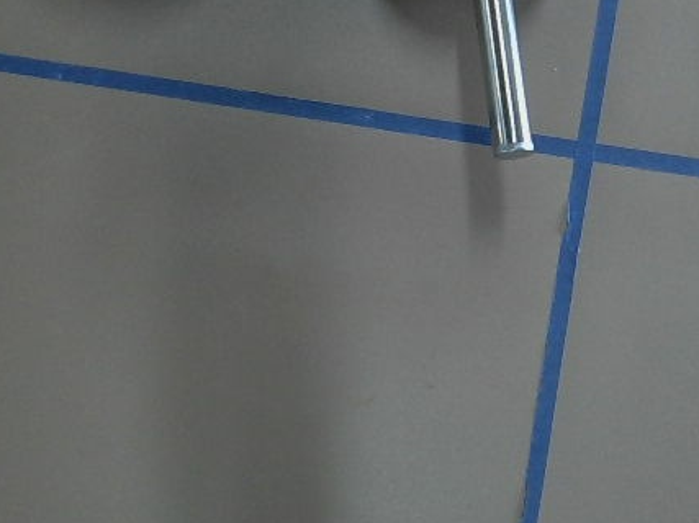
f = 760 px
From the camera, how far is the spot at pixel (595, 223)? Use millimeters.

Approximately 401 mm.

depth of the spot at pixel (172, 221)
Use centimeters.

It's roughly 41.2 cm from the lens.

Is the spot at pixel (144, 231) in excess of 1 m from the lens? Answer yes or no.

no

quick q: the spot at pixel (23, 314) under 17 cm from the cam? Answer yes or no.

no

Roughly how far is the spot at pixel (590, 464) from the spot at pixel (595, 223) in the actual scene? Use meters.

Best guess: 0.129 m.

